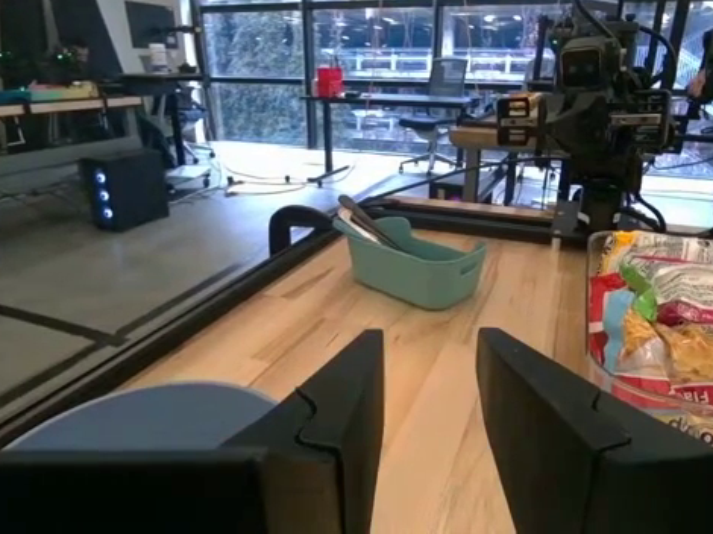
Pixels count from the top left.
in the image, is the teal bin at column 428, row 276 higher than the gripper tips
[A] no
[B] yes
B

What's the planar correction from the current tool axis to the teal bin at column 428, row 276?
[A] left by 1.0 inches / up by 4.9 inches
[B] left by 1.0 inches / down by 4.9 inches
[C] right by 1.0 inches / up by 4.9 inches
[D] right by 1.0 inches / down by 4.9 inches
D

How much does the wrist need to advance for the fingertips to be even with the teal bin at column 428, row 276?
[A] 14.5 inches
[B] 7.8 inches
A

